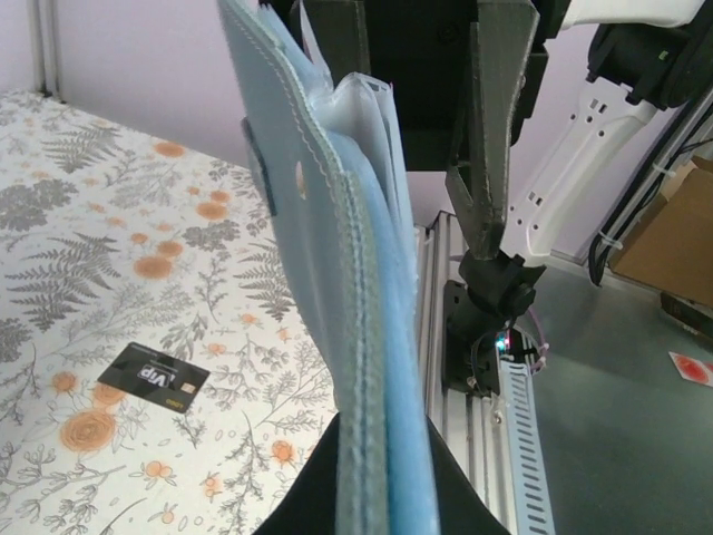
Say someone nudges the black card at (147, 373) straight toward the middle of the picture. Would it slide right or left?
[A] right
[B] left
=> A
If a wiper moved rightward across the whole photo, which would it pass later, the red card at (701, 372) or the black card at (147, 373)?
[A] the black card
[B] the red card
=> B
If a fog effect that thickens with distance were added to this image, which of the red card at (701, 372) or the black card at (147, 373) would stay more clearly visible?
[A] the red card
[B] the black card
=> B
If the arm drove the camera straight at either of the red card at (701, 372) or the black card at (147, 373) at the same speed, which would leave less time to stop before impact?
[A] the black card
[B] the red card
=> A
